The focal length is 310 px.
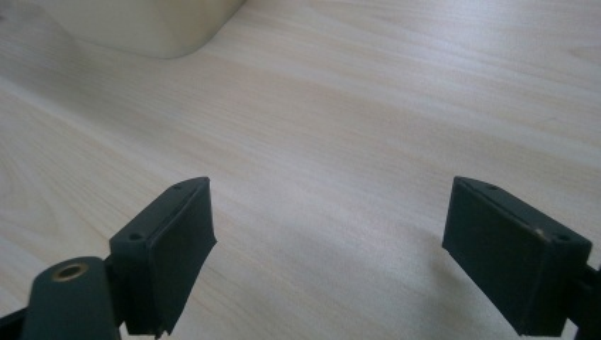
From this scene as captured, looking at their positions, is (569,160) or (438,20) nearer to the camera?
(569,160)

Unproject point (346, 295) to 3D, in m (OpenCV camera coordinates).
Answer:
(0.017, 0.045, 0.110)

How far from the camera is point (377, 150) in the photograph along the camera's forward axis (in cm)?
13.7

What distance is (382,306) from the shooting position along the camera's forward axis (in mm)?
106

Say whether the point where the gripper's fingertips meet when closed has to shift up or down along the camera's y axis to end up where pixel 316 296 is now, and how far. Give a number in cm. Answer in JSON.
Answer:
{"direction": "down", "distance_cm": 3.9}

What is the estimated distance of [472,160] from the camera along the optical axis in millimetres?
127

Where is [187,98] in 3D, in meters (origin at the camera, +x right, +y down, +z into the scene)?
(-0.064, -0.041, 0.176)

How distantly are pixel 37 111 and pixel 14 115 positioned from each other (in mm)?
16

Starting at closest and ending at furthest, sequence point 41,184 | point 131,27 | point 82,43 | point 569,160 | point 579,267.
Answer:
point 579,267 < point 569,160 < point 41,184 < point 131,27 < point 82,43

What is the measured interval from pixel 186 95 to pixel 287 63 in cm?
6.1

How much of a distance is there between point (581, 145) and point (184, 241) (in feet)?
0.49

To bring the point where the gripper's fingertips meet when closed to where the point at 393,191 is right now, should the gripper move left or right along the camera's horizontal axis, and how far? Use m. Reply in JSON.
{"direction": "right", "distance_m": 0.029}

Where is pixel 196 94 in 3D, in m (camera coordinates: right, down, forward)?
(-0.060, -0.044, 0.177)

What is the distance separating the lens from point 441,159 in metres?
0.13

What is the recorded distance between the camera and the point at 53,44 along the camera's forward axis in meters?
0.23

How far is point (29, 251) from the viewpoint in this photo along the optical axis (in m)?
0.14

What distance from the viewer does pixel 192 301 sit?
118mm

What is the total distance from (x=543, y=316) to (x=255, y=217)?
97 mm

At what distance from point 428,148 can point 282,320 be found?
9.2 centimetres

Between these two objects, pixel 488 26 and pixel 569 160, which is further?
pixel 488 26

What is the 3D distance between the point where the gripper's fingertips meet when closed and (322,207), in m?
0.02

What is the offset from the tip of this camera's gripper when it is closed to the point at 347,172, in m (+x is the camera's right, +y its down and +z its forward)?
(0.012, -0.006, 0.022)

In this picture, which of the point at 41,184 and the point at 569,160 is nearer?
the point at 569,160

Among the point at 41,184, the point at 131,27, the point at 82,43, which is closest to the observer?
the point at 41,184

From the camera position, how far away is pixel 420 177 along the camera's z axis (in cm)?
12.7

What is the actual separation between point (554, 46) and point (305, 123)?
0.13 metres

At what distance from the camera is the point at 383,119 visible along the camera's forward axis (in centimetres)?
14.5
